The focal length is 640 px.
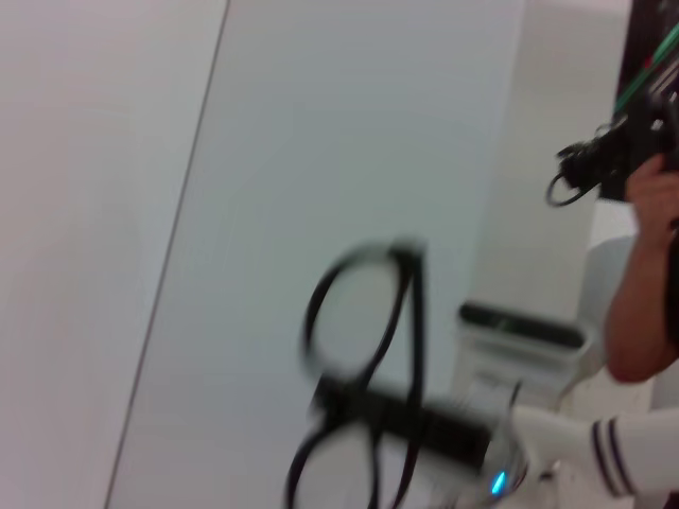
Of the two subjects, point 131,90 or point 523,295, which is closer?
point 131,90

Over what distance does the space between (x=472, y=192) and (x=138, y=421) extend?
0.502 m

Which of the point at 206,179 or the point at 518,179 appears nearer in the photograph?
the point at 206,179

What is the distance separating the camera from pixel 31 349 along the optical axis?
1.973 ft

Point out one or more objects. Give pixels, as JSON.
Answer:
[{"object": "glasses", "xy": [413, 319]}]

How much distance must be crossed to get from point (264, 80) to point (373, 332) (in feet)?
1.157

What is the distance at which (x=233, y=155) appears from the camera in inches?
32.73

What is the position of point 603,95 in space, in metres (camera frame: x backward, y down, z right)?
(-1.506, -0.373, 0.624)

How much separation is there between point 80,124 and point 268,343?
13.54 inches

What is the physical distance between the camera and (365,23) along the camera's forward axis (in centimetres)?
83.0

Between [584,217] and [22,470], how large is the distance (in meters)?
1.276

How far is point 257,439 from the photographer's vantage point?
79.8 cm

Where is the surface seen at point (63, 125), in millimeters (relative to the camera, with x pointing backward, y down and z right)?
(-579, -117, -239)

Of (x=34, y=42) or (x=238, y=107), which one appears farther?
(x=238, y=107)

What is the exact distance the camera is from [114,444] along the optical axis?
79.9cm

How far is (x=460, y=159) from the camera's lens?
800mm

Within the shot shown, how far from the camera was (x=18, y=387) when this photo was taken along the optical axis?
0.593 metres

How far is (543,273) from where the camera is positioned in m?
1.478
